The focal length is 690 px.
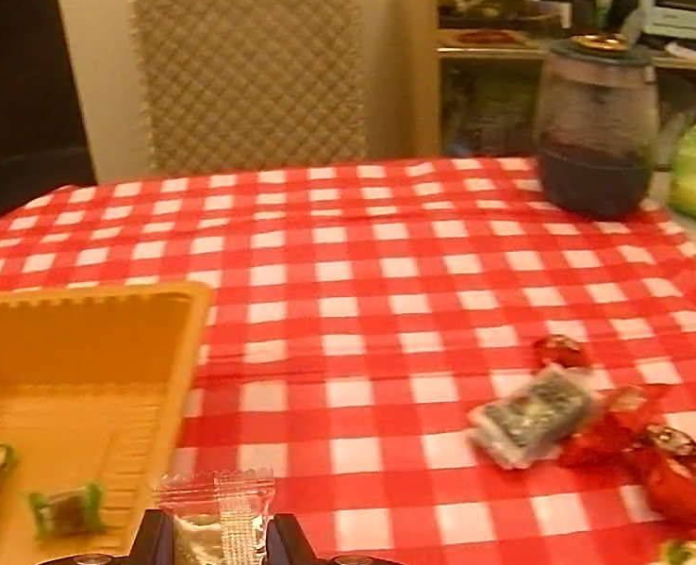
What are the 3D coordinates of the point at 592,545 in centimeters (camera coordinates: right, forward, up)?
(13.7, 34.7, -13.6)

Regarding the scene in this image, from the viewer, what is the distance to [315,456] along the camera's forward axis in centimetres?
41.1

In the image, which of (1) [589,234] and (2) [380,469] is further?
(1) [589,234]

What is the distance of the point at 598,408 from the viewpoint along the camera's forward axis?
389mm

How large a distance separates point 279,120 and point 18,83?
2332 mm

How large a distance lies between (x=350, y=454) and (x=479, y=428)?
79mm

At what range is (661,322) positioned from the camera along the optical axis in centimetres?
51.9

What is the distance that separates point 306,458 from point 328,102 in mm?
1040

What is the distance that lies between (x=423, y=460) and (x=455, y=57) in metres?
0.906

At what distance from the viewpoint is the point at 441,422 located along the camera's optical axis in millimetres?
434

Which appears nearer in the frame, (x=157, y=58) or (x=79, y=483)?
(x=79, y=483)

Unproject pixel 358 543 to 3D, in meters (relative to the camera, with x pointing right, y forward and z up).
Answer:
(0.009, 0.354, -0.136)

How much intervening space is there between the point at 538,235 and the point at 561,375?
0.236 meters

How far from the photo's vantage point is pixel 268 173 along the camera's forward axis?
31.39 inches

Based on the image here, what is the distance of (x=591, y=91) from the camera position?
632 mm

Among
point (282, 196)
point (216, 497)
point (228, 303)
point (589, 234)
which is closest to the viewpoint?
point (216, 497)

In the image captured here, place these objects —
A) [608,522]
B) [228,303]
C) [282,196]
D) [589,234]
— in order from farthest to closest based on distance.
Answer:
[282,196] → [589,234] → [228,303] → [608,522]

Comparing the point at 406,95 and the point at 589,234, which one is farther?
the point at 406,95

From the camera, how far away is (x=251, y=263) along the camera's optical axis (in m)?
0.615

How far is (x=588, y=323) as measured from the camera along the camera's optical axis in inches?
20.54

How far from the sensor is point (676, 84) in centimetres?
126.7

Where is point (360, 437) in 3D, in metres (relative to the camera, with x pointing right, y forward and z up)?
(0.009, 0.423, -0.093)

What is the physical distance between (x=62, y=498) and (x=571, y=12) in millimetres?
1212
